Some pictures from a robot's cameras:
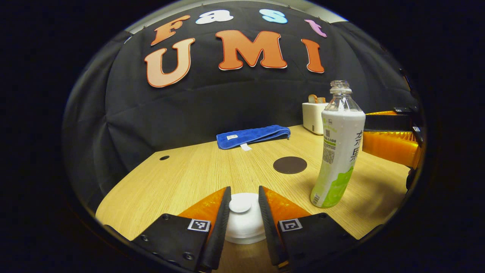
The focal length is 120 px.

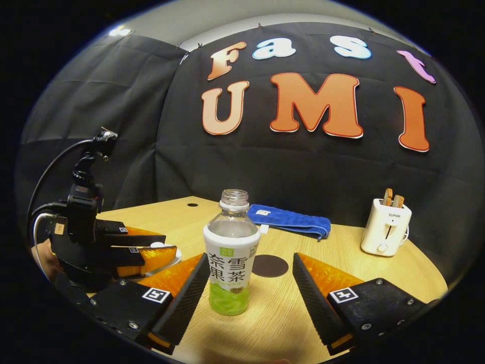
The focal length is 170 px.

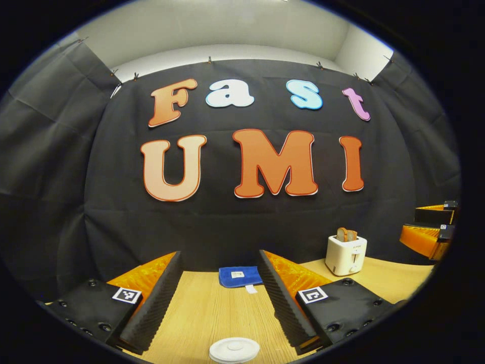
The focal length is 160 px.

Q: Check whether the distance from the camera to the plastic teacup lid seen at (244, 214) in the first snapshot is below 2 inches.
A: No.
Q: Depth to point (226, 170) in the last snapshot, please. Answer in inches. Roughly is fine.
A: 26 inches.
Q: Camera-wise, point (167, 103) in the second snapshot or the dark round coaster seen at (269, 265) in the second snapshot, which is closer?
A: The dark round coaster seen at (269, 265) in the second snapshot.
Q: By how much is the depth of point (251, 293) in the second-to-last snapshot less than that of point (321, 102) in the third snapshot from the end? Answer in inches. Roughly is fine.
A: 10 inches.
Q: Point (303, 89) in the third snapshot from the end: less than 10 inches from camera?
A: No.
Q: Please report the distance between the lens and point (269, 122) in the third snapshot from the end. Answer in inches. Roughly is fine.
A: 27 inches.
